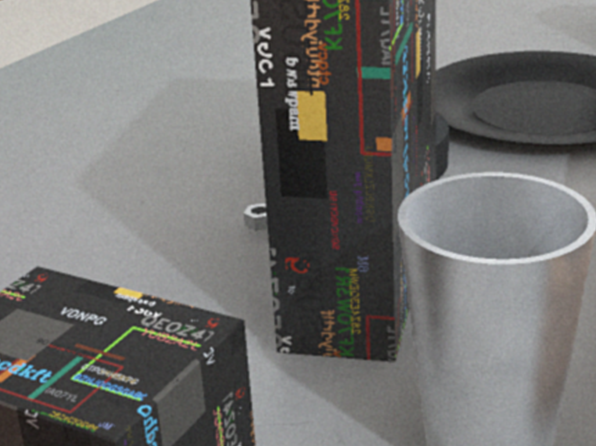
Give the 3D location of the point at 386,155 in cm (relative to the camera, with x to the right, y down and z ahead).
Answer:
(3.7, -2.8, 45.3)

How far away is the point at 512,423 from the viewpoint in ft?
1.309

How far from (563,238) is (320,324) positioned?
0.441ft

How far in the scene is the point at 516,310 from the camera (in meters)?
0.370

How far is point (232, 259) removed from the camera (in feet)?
1.957

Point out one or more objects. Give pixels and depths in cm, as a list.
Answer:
- box (345, 99): 44.5 cm
- plate (548, 97): 77.2 cm

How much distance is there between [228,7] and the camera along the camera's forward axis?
1.025m

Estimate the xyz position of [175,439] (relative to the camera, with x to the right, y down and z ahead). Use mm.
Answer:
(-43, 76, 385)

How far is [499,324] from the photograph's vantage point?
0.374m

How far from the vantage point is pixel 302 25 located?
0.435 m

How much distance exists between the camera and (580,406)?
465 mm

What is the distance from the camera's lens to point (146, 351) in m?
0.396
